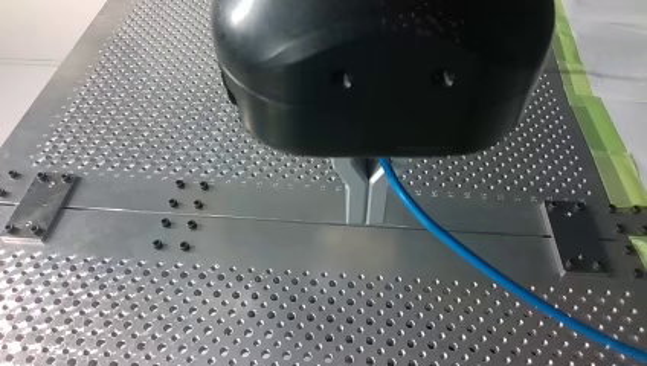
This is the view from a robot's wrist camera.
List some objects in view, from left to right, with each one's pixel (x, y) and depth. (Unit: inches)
- metal joining plate: [35, 217]; 21.2 in
- green tape: [618, 171]; 23.7 in

